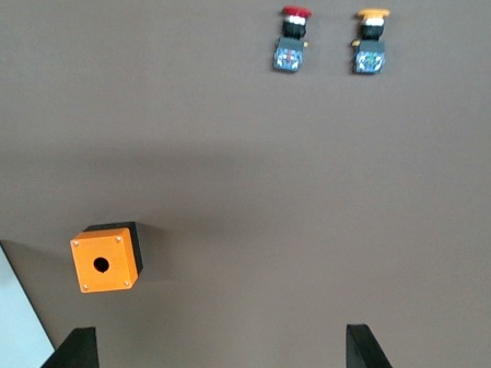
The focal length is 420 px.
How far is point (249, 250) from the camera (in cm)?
62.6
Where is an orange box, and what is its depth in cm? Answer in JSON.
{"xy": [107, 259], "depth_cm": 56.6}
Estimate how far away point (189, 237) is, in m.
0.623
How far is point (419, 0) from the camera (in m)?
0.545
